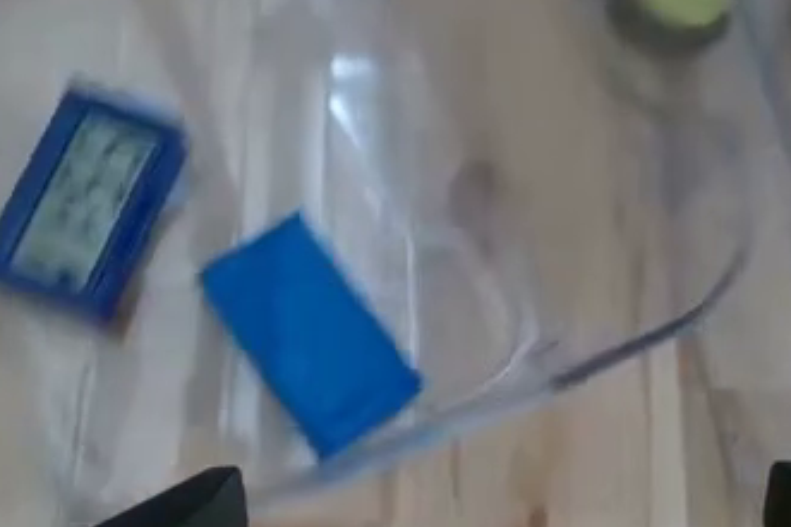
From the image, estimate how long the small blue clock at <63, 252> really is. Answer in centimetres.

Looks like 6.0 cm.

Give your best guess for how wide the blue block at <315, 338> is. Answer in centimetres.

My estimate is 3.3 cm.

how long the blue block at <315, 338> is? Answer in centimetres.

Probably 6.2 cm.

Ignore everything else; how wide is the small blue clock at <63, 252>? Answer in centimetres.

It measures about 3.8 cm.

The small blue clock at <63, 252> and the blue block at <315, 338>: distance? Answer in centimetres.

About 7.2 cm apart.

